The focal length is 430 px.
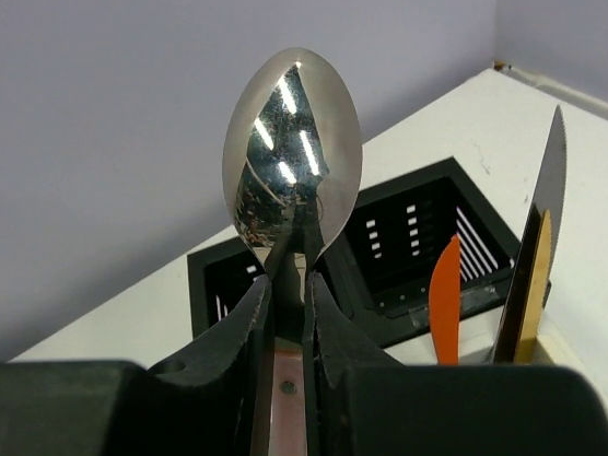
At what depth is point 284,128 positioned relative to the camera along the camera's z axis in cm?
12.4

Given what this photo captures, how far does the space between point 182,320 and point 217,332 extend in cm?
33.9

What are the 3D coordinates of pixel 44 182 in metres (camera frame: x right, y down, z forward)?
(-0.237, -0.042, 0.392)

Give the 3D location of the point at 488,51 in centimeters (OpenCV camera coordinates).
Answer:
(23.6, -22.5, 54.7)

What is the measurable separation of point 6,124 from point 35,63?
5.7 centimetres

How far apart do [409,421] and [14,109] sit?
0.412 m

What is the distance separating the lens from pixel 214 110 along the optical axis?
1.400 ft

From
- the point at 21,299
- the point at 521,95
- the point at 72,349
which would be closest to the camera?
the point at 72,349

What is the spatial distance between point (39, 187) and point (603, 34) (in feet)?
1.896

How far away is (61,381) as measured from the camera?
0.110 ft

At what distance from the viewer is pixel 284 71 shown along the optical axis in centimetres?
12.6

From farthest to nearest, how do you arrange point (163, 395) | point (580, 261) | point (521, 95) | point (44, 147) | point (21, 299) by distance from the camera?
point (521, 95), point (21, 299), point (44, 147), point (580, 261), point (163, 395)

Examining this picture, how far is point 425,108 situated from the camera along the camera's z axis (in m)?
0.526

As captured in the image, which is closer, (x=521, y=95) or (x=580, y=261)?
(x=580, y=261)

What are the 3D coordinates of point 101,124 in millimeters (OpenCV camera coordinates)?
(-181, -93, 384)

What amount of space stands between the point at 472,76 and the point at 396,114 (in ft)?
0.397

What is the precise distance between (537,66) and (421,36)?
163mm

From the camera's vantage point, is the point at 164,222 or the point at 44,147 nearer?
the point at 44,147

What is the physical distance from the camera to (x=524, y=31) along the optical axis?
0.518 metres

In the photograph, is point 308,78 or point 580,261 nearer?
point 308,78

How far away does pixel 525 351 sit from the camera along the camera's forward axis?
0.193 m

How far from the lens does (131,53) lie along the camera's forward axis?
14.20 inches

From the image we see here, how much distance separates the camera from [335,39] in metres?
0.440
